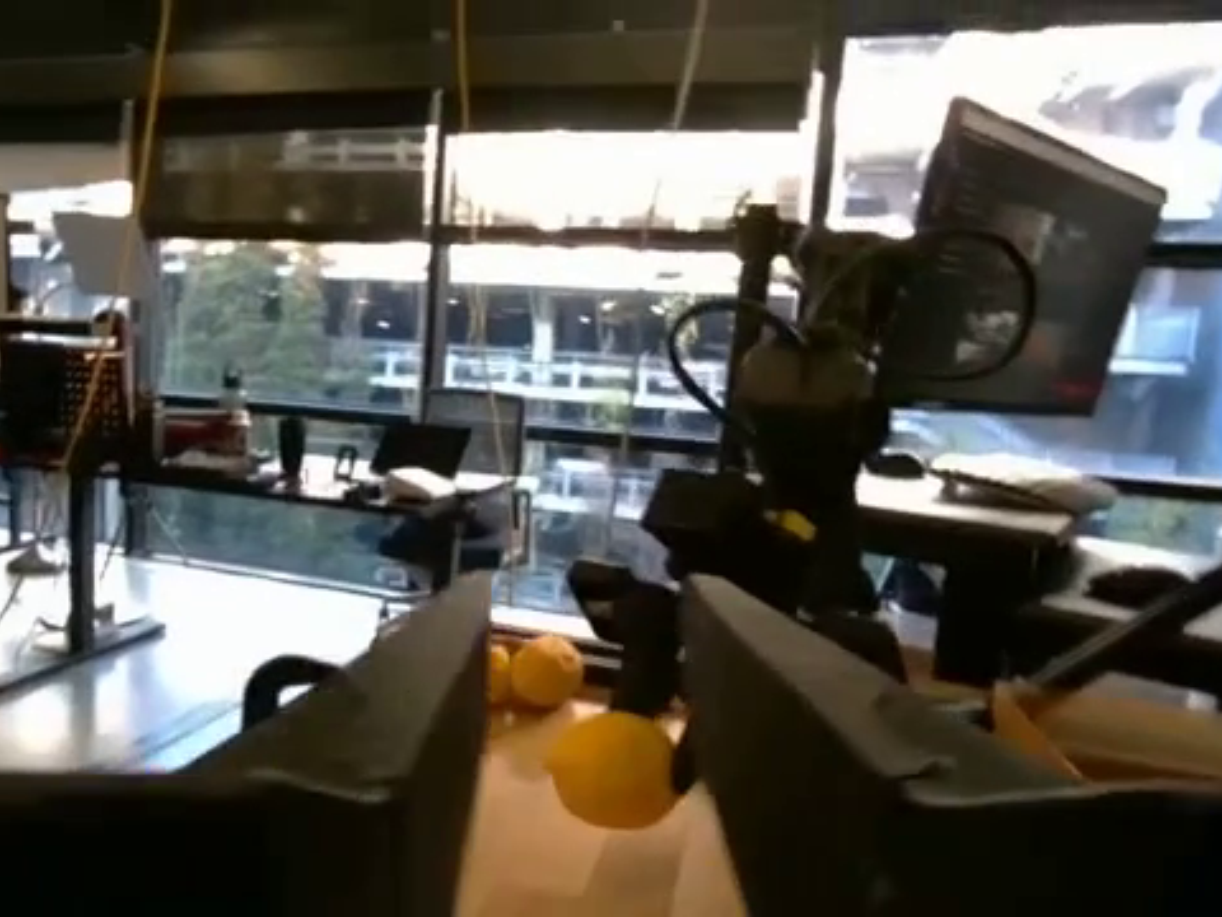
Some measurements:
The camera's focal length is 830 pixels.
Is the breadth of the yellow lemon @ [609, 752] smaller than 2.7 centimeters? No.
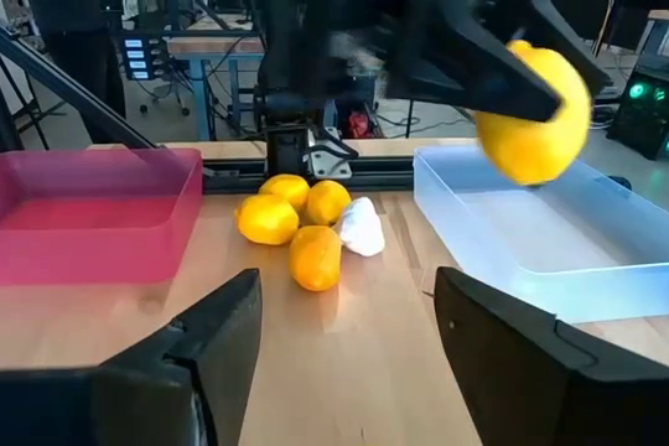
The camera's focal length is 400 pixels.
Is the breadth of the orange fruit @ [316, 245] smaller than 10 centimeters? Yes.
